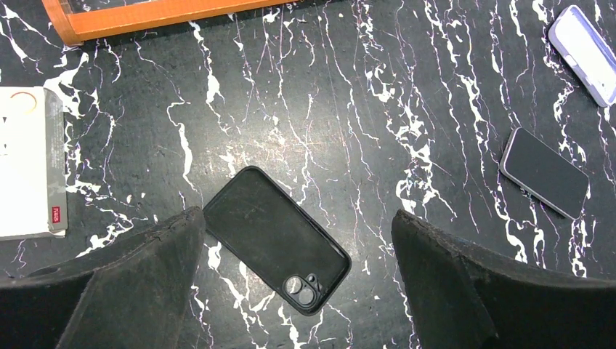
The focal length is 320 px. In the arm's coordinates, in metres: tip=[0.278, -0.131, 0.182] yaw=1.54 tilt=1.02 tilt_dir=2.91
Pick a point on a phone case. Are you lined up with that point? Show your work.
Phone case: at (276, 237)
Spot straight below the gripper: (247, 213)
Error right in the picture ~ 0.028 m
Error up in the picture ~ -0.024 m
Picture right, in the arm's axes = (cos(yaw), sin(yaw)) = (cos(1.54), sin(1.54)) = (0.031, 1.000)
Picture up, in the arm's axes = (-sin(yaw), cos(yaw)) = (-1.000, 0.031)
Move = error right * picture right + error up * picture up = 0.028 * (0.031, 1.000) + (-0.024) * (-1.000, 0.031) = (0.025, 0.027) m
New position = tip + move = (0.278, -0.131) + (0.025, 0.027) = (0.303, -0.104) m
Length of the move = sqrt(0.025**2 + 0.027**2) = 0.037 m
Lined up (within 0.02 m)? 0.037 >= 0.02, so no
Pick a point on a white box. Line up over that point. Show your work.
White box: at (30, 170)
Spot straight below the gripper: (247, 213)
Error right in the picture ~ -0.165 m
Error up in the picture ~ 0.031 m
Picture right, in the arm's axes = (cos(yaw), sin(yaw)) = (cos(1.54), sin(1.54)) = (0.031, 1.000)
Picture up, in the arm's axes = (-sin(yaw), cos(yaw)) = (-1.000, 0.031)
Move = error right * picture right + error up * picture up = -0.165 * (0.031, 1.000) + 0.031 * (-1.000, 0.031) = (-0.036, -0.164) m
New position = tip + move = (0.278, -0.131) + (-0.036, -0.164) = (0.242, -0.295) m
Length of the move = sqrt((-0.036)**2 + (-0.164)**2) = 0.168 m
Lined up before moving (within 0.02 m)? 0.168 >= 0.02, so no
